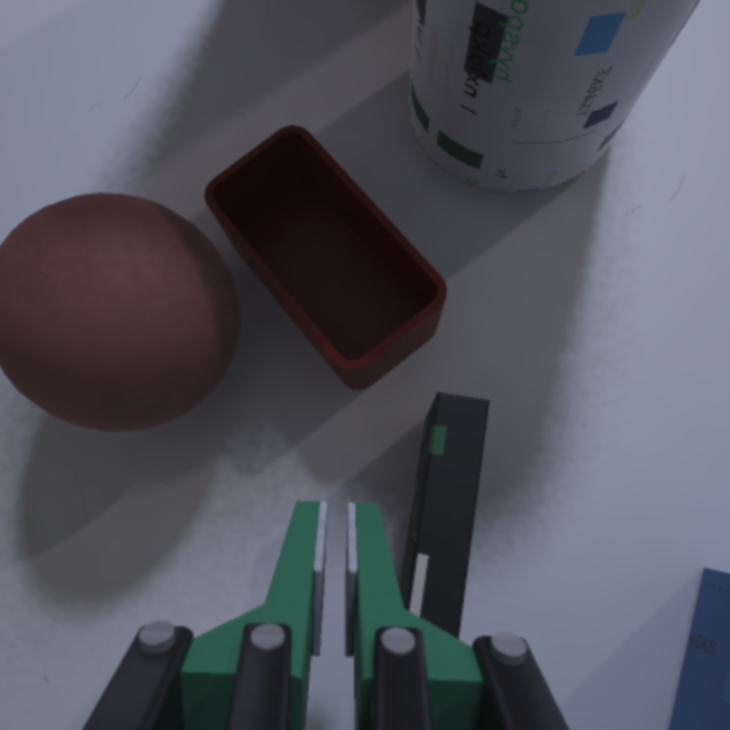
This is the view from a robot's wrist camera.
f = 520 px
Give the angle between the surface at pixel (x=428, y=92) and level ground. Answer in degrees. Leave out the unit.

90

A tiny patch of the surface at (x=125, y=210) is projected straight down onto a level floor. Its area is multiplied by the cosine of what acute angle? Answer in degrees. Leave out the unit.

42

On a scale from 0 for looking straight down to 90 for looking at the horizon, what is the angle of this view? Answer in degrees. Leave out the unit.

14

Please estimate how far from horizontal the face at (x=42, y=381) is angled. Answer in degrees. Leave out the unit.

50

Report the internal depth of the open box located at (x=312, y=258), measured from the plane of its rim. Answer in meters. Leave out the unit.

0.028

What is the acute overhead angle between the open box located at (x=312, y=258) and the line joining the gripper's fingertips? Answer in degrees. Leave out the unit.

50

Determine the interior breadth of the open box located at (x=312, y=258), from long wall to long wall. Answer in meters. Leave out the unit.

0.034

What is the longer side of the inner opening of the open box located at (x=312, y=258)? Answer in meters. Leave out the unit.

0.071

